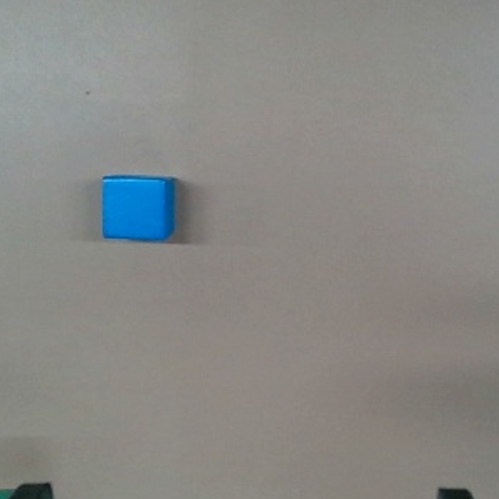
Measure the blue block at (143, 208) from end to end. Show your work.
True span ≈ 6.0 cm
Endpoints: (101, 208), (177, 208)
Span in pixels = 177 - 101 = 76 px
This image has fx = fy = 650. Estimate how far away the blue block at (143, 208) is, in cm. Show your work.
Distance = focal length · true span / span in pixels = 650 · 6.0 / 76 = 51.3 cm
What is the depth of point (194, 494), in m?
0.61
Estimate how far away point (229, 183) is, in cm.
56.0
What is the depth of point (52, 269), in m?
0.57
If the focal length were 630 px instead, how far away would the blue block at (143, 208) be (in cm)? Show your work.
Distance = focal length · true span / span in pixels = 630 · 6.0 / 76 = 49.7 cm
